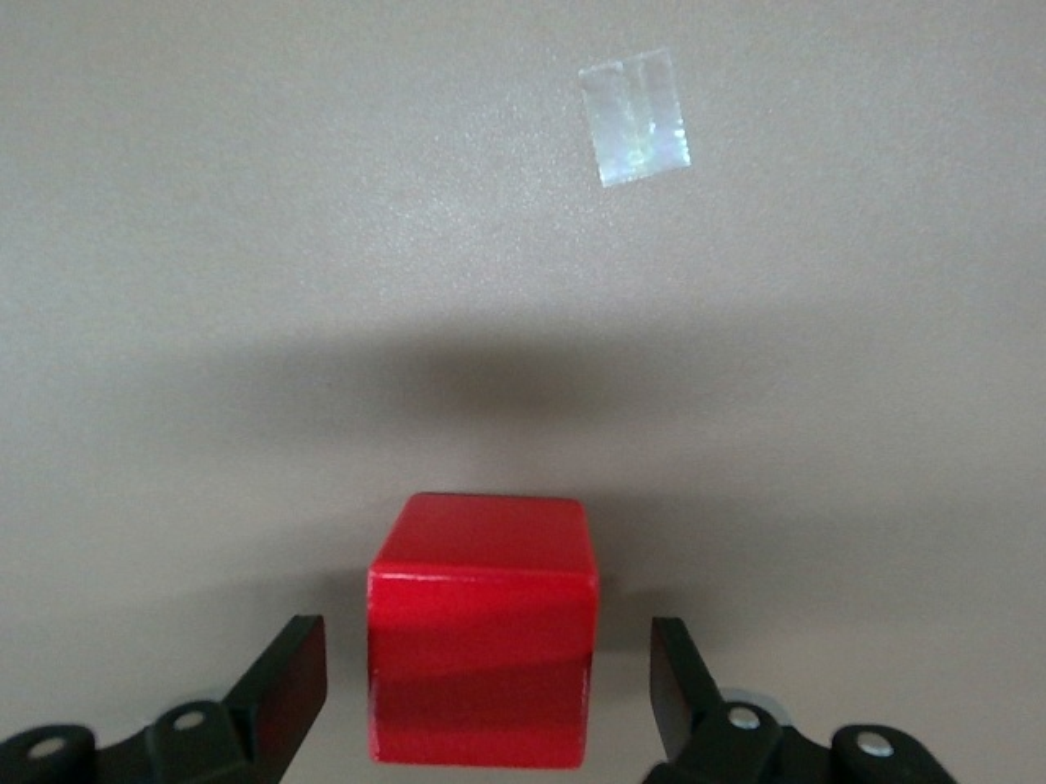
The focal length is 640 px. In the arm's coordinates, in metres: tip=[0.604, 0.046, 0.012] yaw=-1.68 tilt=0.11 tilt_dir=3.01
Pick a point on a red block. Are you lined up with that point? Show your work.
Red block: at (478, 655)
Going straight down, the gripper lands at: (488, 638)
Error right in the picture ≈ 0.000 m
Error up in the picture ≈ 0.013 m (measured in the arm's xy plane; from this camera angle, the point appears below the landing spot)
Picture right, in the arm's axes = (cos(yaw), sin(yaw)) = (cos(-1.68), sin(-1.68)) = (-0.109, -0.994)
Picture up, in the arm's axes = (-sin(yaw), cos(yaw)) = (0.994, -0.109)
Move = error right * picture right + error up * picture up = 0.000 * (-0.109, -0.994) + 0.013 * (0.994, -0.109) = (0.013, -0.001) m
Goal = tip + move = (0.604, 0.046) + (0.013, -0.001) = (0.617, 0.045) m
Length of the move = sqrt(0.013^2 + (-0.001)^2) = 0.013 m
Lined up (within 0.02 m)? 0.013 < 0.02, so yes
